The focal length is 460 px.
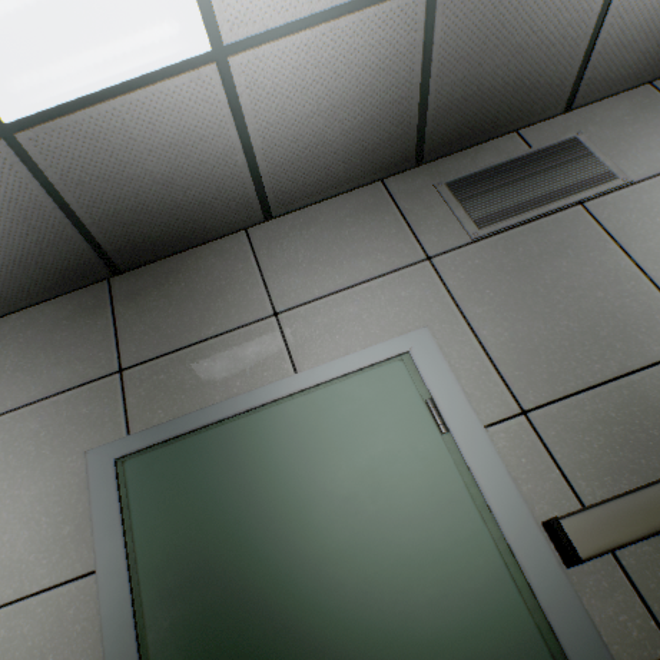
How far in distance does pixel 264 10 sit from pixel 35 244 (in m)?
1.64

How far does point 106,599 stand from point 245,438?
0.91 m

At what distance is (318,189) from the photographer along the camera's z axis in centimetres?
289

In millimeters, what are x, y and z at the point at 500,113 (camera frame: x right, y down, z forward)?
(1010, -1276, 2949)

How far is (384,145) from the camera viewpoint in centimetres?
282

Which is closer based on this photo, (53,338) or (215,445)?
(215,445)

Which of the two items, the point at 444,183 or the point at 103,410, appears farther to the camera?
the point at 444,183

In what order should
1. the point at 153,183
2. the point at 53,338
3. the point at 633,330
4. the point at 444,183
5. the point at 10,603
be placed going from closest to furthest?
the point at 10,603
the point at 633,330
the point at 153,183
the point at 53,338
the point at 444,183

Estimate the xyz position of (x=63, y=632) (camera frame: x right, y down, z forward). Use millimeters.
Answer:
(-1153, 1308, 1803)

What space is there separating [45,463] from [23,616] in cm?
70

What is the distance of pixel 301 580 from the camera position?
5.98 ft

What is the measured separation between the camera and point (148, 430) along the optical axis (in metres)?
2.25

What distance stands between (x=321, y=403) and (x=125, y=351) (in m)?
1.19

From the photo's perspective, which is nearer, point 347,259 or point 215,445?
point 215,445

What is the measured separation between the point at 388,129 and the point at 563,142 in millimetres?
1125

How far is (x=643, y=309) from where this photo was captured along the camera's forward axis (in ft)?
7.72

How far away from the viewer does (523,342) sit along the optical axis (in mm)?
2323

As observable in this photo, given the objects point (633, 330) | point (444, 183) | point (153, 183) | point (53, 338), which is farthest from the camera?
point (444, 183)

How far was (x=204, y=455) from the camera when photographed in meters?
2.15

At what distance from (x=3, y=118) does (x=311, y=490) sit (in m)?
2.09

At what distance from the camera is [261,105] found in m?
2.36

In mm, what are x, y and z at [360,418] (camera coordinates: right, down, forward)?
(139, 435, 2181)

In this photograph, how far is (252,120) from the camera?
240cm
